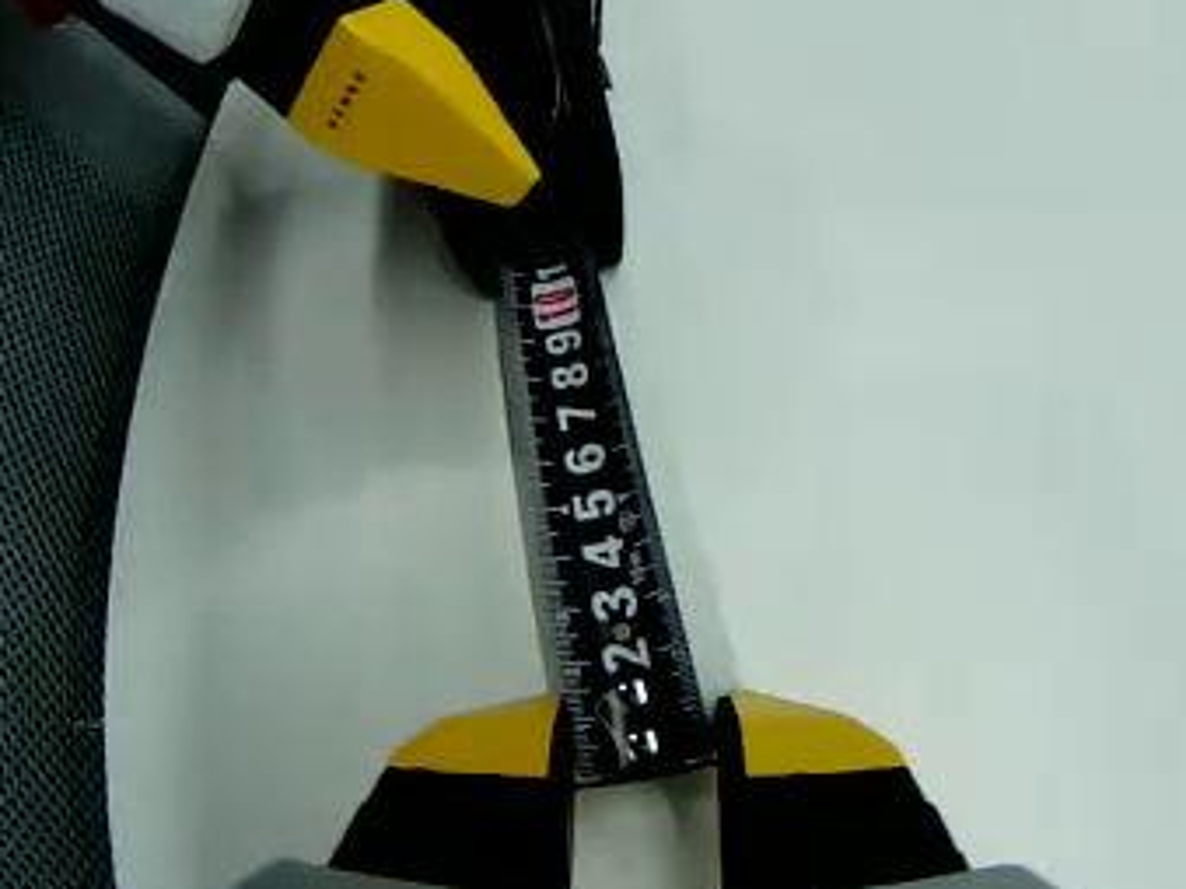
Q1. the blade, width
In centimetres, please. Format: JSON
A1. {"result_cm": 2.3}

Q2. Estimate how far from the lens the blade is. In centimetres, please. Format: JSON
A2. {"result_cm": 13.1}

